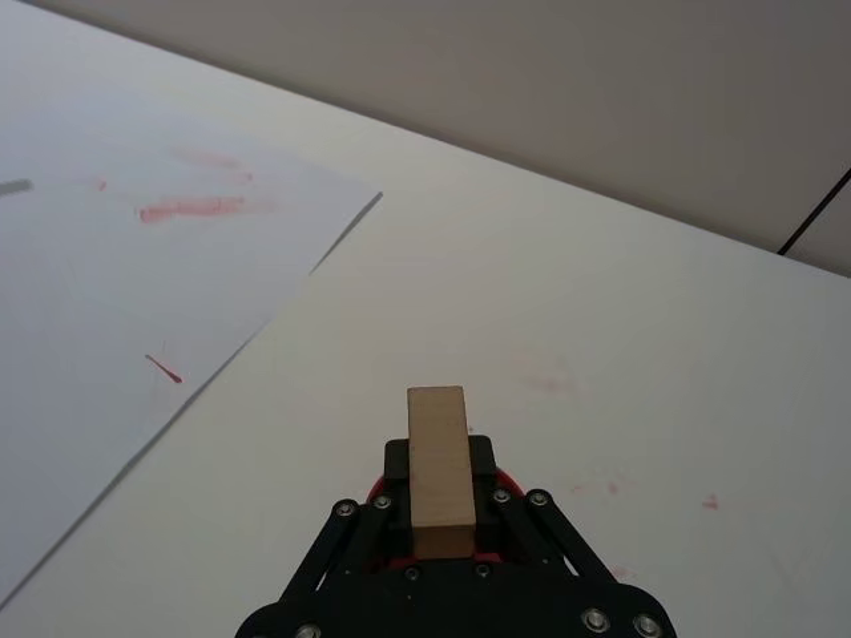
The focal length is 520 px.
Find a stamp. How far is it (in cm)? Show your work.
Pixel: (439, 457)
Edges: (408, 474), (471, 470)
Apparent size = √((471 − 408)² + (474 − 470)²) = 63 px
Physical size ≈ 1.8 cm
Depth = focal length × physical size / apparent size = 520 × 1.8 / 63 = 14.9 cm
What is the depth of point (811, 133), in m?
0.342
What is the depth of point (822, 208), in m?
0.369
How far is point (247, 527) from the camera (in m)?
0.202
